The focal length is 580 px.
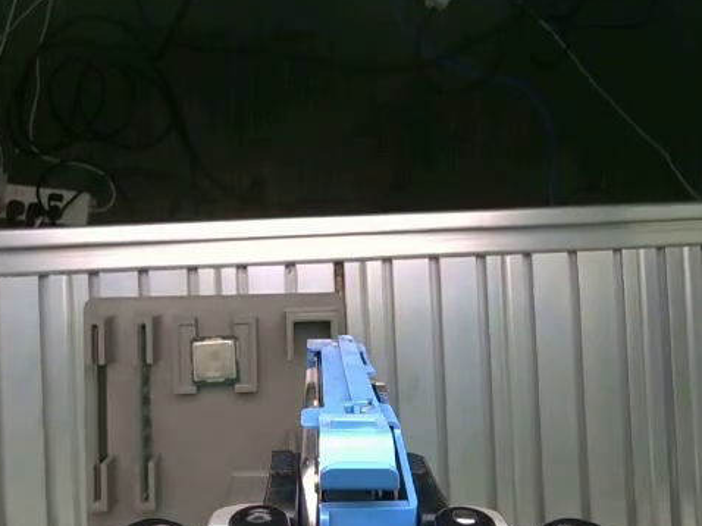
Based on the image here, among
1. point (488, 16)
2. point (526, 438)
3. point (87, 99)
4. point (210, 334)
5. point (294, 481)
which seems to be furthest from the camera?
point (488, 16)

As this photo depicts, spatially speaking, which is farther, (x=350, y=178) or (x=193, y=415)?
(x=350, y=178)

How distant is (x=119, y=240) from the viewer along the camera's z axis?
0.459m

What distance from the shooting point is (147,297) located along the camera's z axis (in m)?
0.453

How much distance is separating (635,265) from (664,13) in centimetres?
117.4

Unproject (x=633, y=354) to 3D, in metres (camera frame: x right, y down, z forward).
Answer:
(0.240, 0.078, 0.508)

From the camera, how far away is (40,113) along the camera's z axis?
1.238 m

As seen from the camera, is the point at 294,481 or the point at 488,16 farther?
the point at 488,16

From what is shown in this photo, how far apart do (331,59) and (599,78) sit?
0.633m

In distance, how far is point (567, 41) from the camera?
1366mm

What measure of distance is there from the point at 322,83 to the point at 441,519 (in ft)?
4.181

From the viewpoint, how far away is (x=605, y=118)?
138.1 centimetres

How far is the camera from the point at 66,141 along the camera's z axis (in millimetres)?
1243

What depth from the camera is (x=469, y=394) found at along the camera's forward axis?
49.1cm

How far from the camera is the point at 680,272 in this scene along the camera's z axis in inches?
20.20

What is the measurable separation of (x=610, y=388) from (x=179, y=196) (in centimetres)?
100.4

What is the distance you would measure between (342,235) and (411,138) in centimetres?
90.0

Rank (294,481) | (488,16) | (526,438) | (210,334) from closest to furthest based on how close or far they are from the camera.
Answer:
1. (294,481)
2. (210,334)
3. (526,438)
4. (488,16)

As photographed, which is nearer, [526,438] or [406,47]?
[526,438]

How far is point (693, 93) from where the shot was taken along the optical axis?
4.604 ft

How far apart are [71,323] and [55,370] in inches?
1.56

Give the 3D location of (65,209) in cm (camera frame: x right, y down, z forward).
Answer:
(-62.3, -11.7, 122.8)

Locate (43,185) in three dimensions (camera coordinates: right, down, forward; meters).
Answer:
(-0.681, -0.170, 1.239)
